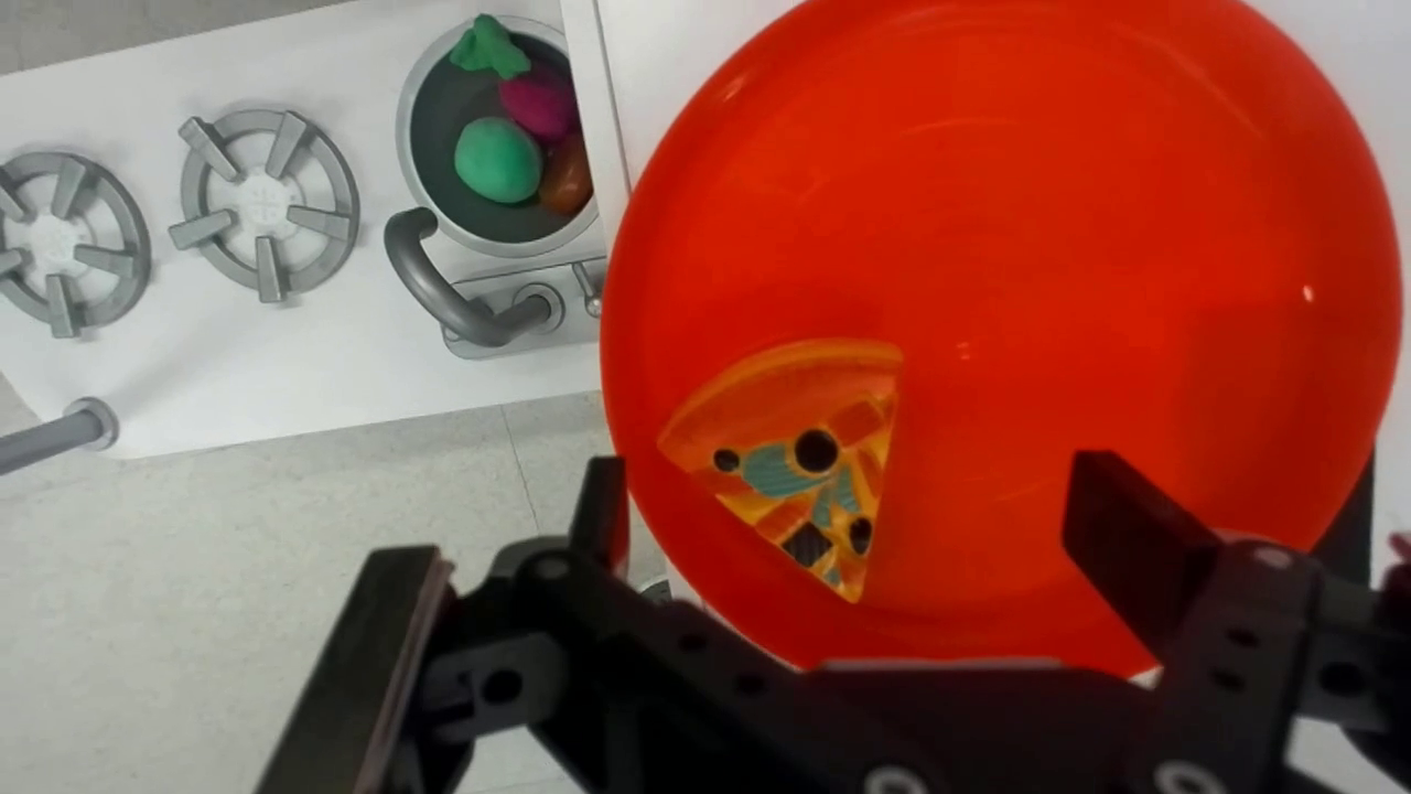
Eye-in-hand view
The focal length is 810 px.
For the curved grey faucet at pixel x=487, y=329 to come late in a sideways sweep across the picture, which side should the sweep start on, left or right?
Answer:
right
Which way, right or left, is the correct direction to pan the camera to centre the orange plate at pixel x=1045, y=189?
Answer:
right
